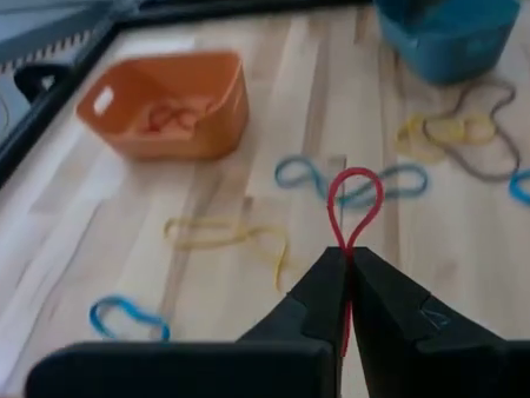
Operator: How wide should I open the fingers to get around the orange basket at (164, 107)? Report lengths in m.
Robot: 0.161 metres
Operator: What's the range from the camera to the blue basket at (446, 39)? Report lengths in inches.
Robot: 13.3 inches
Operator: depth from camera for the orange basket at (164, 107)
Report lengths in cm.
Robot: 42.5 centimetres
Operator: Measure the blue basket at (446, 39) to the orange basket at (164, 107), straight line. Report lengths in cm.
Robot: 30.2 centimetres
